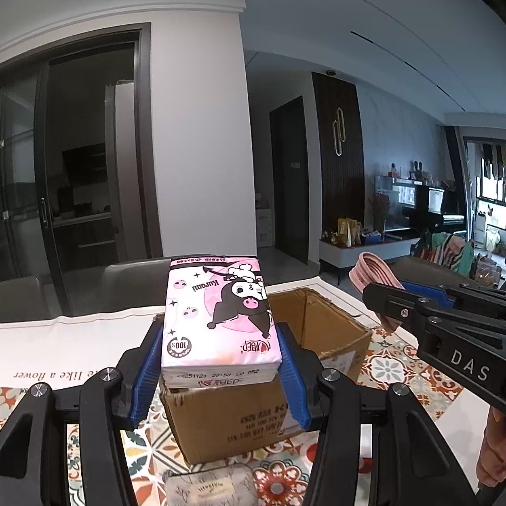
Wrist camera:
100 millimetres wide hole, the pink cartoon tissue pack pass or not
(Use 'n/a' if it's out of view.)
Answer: yes
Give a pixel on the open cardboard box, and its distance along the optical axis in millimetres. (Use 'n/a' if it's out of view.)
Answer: (327, 333), 319 millimetres
